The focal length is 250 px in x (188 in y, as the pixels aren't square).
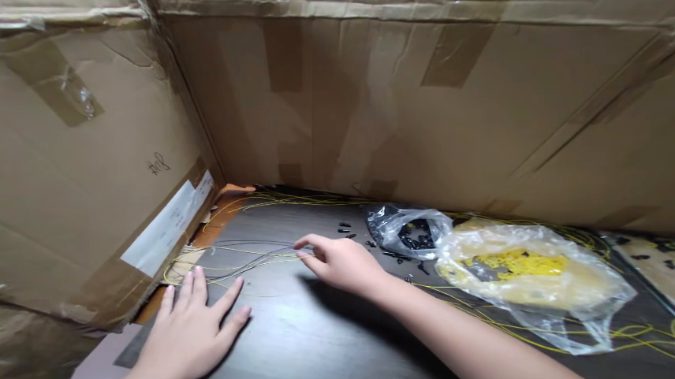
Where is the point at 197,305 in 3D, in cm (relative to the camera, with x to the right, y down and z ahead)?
(-19.6, 21.4, 30.4)

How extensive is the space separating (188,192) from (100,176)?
0.586ft

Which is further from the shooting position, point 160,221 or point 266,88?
point 266,88

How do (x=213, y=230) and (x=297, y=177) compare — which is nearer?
(x=213, y=230)

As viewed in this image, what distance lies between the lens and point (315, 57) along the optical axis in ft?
1.301

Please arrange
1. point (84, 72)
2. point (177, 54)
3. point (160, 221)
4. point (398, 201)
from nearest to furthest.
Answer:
point (84, 72) < point (160, 221) < point (177, 54) < point (398, 201)

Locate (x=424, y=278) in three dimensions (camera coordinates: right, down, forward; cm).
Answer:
(14.5, 19.8, 41.1)

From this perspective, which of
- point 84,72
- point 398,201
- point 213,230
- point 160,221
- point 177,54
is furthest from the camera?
point 398,201

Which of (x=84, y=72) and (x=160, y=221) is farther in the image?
(x=160, y=221)

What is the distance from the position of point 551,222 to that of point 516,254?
0.170m

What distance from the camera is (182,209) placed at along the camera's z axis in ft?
1.356

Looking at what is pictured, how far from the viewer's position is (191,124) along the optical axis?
452 mm

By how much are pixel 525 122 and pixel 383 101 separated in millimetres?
210

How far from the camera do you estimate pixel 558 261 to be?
0.469 m

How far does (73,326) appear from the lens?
0.235 m

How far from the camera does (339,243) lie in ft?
1.063

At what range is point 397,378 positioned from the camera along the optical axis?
10.44 inches

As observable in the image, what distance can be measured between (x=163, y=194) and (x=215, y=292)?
217mm

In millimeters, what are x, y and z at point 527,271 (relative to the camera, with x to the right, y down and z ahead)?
(323, 188, 441)

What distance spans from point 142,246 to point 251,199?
0.275 metres

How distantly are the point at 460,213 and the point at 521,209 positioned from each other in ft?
0.355

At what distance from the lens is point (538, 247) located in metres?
0.466

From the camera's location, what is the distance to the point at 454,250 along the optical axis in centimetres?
44.5
